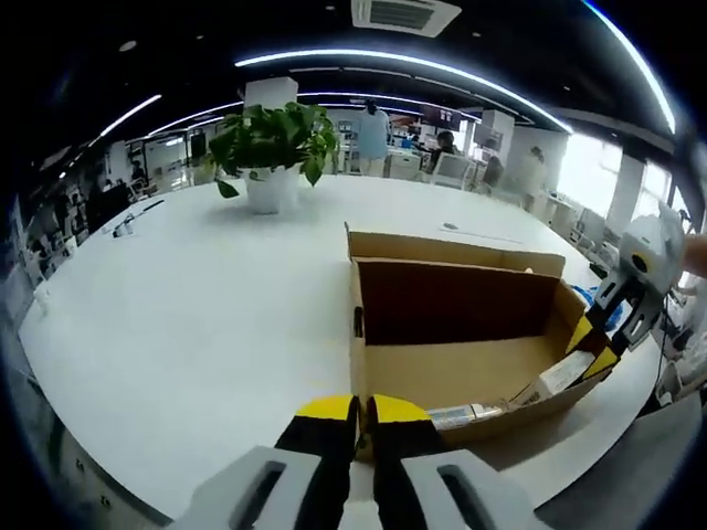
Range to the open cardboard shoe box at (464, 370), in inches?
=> Looks like 8.9 inches.
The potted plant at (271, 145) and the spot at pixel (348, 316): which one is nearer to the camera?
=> The spot at pixel (348, 316), it seems.
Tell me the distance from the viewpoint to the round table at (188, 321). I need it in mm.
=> Estimated at 242 millimetres.
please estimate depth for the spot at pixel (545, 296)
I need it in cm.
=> It's roughly 25.6 centimetres from the lens.
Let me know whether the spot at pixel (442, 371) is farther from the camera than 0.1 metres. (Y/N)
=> Y.
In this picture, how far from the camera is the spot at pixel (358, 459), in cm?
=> I'd say 15.0 centimetres.
